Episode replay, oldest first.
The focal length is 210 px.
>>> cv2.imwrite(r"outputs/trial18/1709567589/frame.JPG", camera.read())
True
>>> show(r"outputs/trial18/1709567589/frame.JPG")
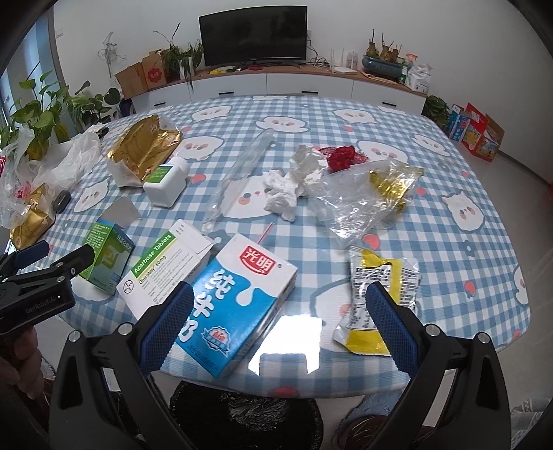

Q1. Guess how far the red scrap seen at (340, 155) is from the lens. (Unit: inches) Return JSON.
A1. {"answer_in": 11.2}

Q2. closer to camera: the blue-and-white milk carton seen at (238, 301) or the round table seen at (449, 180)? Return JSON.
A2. {"answer": "blue-and-white milk carton"}

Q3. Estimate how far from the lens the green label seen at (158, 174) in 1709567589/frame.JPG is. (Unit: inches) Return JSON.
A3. {"answer_in": 9.6}

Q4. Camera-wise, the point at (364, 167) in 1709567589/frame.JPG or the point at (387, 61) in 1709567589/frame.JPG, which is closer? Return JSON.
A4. {"answer": "point at (364, 167) in 1709567589/frame.JPG"}

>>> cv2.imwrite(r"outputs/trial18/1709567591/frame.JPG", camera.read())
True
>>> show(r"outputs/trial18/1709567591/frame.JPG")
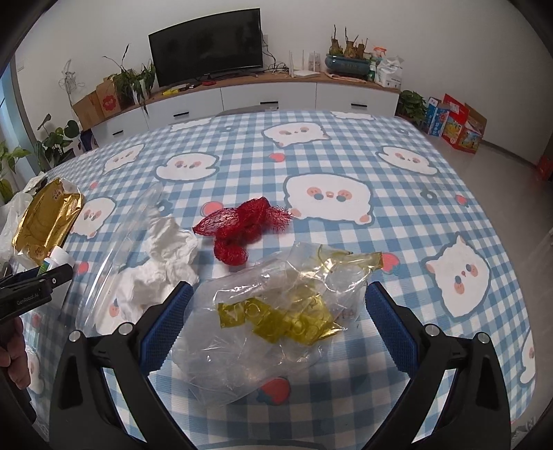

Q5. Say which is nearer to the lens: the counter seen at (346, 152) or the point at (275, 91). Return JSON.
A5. {"answer": "counter seen at (346, 152)"}

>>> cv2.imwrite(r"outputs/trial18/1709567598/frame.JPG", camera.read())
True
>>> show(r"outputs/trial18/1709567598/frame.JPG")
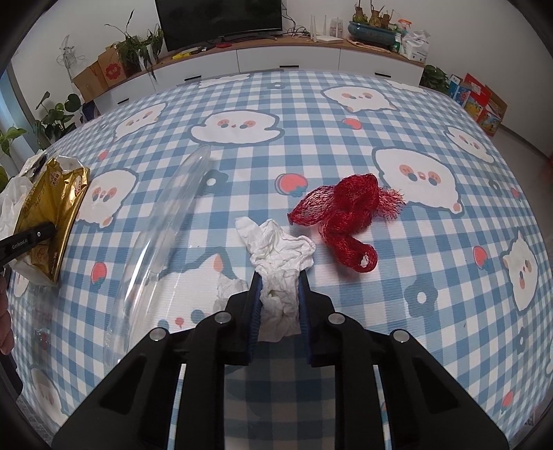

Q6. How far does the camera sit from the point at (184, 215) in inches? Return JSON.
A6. {"answer_in": 6.2}

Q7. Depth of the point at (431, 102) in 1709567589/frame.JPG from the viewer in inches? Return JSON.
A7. {"answer_in": 45.6}

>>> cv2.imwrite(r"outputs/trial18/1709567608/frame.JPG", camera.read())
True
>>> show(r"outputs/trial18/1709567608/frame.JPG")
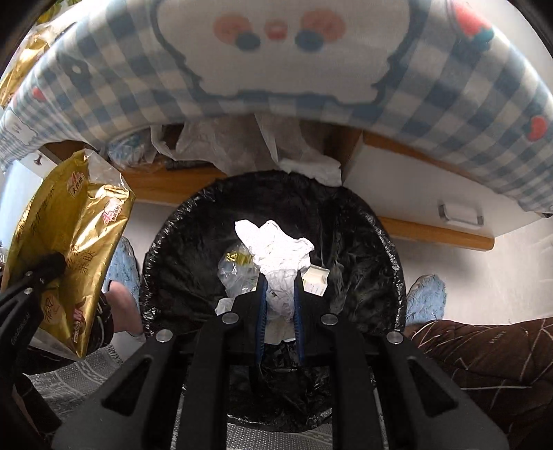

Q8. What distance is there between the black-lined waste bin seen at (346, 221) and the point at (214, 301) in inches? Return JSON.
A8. {"answer_in": 9.6}

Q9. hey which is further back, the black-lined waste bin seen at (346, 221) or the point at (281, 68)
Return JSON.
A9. {"answer": "black-lined waste bin seen at (346, 221)"}

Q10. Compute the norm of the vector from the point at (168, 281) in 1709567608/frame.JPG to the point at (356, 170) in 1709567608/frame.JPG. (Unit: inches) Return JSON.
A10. {"answer_in": 9.5}

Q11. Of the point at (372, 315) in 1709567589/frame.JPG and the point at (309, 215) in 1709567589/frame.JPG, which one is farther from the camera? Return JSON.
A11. {"answer": "point at (309, 215) in 1709567589/frame.JPG"}

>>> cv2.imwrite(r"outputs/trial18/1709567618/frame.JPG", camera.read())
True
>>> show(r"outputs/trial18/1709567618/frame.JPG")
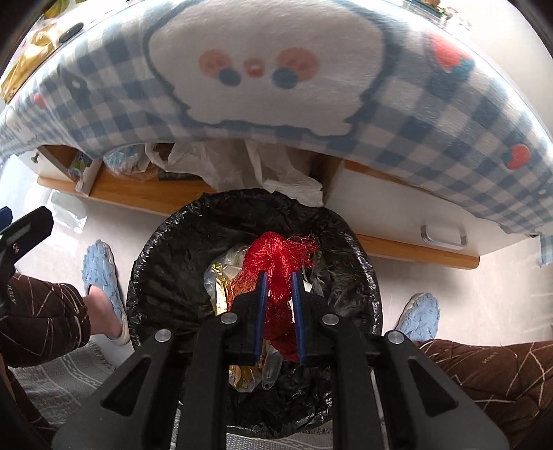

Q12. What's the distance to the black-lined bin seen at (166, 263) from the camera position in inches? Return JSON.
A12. {"answer_in": 9.2}

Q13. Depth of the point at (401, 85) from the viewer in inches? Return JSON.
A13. {"answer_in": 2.4}

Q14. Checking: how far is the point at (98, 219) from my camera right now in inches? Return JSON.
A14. {"answer_in": 18.1}

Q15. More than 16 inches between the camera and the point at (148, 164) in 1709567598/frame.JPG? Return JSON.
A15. {"answer": false}

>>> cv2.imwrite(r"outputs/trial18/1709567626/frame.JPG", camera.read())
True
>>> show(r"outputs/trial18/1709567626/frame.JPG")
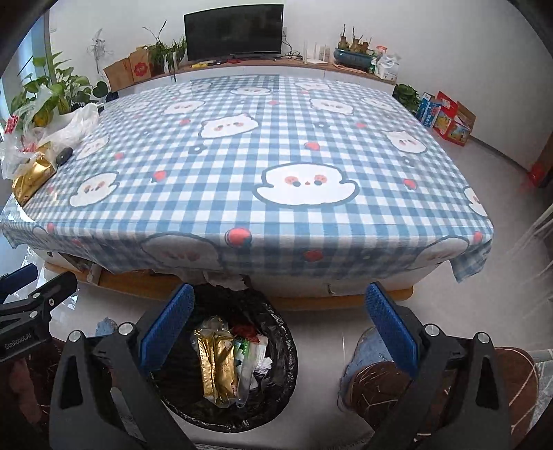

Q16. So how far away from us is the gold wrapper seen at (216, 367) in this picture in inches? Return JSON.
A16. {"answer_in": 14.5}

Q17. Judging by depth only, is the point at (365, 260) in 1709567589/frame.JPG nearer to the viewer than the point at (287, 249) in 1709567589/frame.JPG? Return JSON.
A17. {"answer": true}

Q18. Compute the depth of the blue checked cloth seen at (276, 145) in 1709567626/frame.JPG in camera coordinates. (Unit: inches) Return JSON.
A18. {"answer_in": 11.8}

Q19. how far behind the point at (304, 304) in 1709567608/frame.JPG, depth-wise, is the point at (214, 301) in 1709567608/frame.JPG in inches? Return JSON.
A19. {"answer_in": 9.3}

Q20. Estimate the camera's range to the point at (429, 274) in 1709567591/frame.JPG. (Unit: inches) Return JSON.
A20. {"answer_in": 6.6}

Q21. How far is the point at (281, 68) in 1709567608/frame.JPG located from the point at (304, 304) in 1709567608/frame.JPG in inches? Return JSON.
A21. {"answer_in": 4.1}

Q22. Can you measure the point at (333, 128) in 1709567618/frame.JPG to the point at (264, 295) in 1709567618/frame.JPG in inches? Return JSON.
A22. {"answer_in": 3.4}

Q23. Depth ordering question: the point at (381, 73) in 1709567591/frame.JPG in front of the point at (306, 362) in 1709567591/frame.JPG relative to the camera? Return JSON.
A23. {"answer": false}

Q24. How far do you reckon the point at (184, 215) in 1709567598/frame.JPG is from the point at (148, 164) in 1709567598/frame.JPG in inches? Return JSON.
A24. {"answer_in": 3.8}

